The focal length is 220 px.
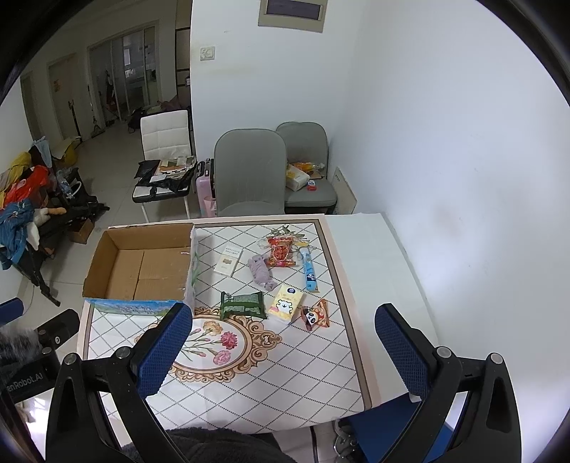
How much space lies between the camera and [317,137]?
1.43m

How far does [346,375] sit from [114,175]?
3.12 meters

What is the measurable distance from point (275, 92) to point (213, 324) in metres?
1.40

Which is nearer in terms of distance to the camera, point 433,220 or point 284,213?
point 433,220

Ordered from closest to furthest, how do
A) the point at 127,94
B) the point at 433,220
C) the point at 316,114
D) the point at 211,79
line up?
the point at 433,220 < the point at 211,79 < the point at 316,114 < the point at 127,94

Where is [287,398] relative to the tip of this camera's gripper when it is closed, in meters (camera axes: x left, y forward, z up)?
(-0.008, 0.287, -0.328)

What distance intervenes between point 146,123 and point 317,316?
5.753ft

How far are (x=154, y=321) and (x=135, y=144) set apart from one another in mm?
3421

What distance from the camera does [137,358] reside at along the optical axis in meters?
0.06

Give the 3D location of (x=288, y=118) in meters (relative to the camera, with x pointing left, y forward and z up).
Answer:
(-0.036, 1.368, 0.863)

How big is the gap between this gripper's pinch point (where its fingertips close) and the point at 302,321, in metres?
0.46

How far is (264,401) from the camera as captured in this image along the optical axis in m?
0.41

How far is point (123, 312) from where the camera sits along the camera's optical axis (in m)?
0.48

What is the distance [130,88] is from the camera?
9.170 ft

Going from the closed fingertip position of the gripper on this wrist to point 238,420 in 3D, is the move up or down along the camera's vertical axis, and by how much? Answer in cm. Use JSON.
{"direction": "down", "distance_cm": 36.6}

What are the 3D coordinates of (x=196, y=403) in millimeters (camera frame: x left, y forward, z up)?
(202, 378, -376)

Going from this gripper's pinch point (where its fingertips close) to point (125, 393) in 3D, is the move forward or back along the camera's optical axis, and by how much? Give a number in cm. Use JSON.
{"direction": "back", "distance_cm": 8.6}

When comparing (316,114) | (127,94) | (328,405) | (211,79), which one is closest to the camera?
(328,405)

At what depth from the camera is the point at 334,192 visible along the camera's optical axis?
1440 mm

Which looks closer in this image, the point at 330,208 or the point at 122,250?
the point at 122,250

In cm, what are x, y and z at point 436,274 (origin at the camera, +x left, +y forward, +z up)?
(-50.5, 59.1, -10.7)

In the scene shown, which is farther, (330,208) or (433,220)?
(330,208)

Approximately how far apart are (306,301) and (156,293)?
42.7 centimetres

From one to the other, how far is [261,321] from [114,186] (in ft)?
8.47

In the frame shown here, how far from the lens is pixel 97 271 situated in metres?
0.52

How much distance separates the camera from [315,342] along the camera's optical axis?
0.52m

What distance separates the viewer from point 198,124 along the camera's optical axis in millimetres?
1318
